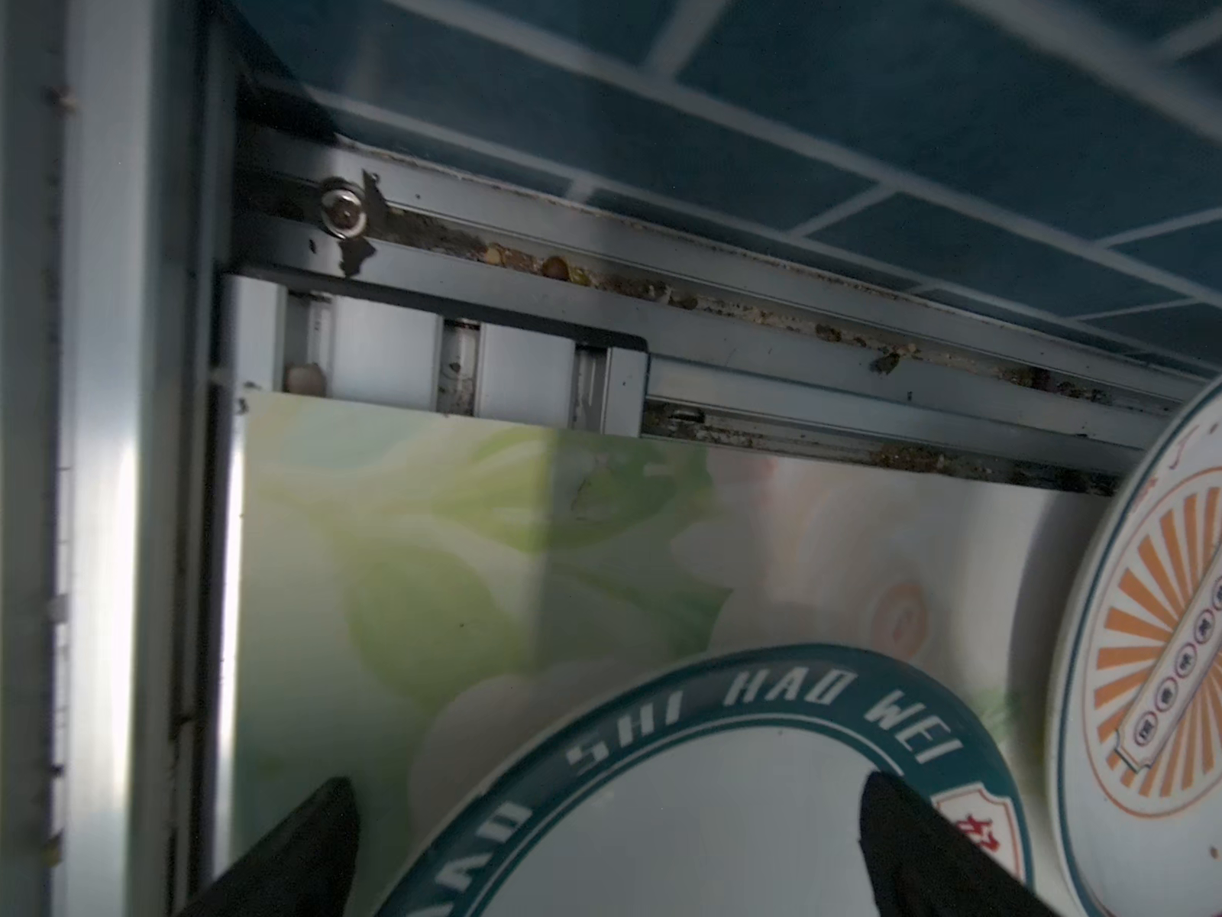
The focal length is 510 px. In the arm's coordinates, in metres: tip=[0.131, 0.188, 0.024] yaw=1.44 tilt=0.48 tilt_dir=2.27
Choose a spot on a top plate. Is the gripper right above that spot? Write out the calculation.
Top plate: pixel (1204, 698)
Spot straight below the gripper: (578, 753)
Gap right in the image ≈ 0.223 m
Gap up in the image ≈ -0.020 m, ignoring height (the point only appears above the landing spot because of the viewpoint)
Image right, in the arm's axes = (cos(yaw), sin(yaw)) = (cos(1.44), sin(1.44)) = (0.130, 0.991)
Image up, in the arm's axes = (-sin(yaw), cos(yaw)) = (-0.991, 0.130)
Move = gap right × image right + gap up × image up = 0.223 × (0.130, 0.991) + (-0.020) × (-0.991, 0.130) = (0.049, 0.218) m
Target = tip + move = (0.131, 0.188) + (0.049, 0.218) = (0.180, 0.406) m
Length of the move = √(0.049² + 0.218²) = 0.223 m
Lined up (within 0.02 m)? 0.223 ≥ 0.02, so no
